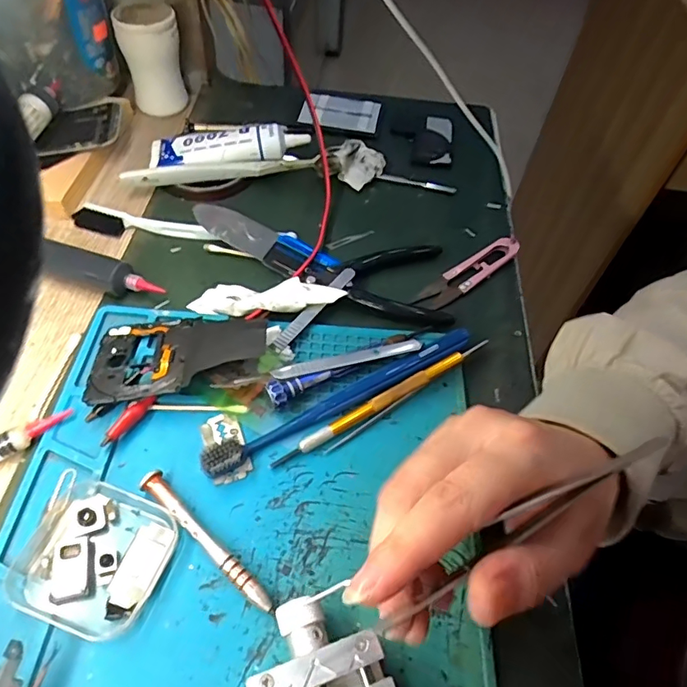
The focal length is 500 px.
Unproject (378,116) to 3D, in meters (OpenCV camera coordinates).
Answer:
(0.035, -0.228, 0.507)

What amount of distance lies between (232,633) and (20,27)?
0.47 meters

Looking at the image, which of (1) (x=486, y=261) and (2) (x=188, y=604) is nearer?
(2) (x=188, y=604)

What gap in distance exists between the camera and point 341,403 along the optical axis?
0.31 meters

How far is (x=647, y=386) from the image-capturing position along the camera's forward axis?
27.9cm

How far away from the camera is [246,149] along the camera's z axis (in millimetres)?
424

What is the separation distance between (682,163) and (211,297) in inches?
24.95

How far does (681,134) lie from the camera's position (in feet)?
2.44

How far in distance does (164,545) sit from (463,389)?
196 mm

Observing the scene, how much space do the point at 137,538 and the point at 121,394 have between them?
0.08 metres

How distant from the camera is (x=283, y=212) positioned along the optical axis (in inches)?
16.55

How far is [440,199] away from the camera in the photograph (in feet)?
1.45

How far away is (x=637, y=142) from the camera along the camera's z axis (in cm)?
77.6

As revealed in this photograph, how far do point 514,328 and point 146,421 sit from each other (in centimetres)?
25.2

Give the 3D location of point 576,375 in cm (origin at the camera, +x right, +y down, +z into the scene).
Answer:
(14.1, 2.0, 30.5)

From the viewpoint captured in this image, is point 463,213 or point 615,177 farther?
point 615,177

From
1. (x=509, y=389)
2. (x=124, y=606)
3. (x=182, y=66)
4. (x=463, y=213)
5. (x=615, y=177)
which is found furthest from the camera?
(x=615, y=177)

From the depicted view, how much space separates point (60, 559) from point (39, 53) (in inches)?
16.11

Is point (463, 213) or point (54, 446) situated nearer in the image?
point (54, 446)

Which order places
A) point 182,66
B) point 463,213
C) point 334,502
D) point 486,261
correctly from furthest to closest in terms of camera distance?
point 182,66, point 463,213, point 486,261, point 334,502

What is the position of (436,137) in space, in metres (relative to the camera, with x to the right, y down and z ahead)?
(0.090, -0.199, 0.487)

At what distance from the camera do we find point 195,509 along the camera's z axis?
272 mm

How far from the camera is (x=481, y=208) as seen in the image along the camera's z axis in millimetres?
433
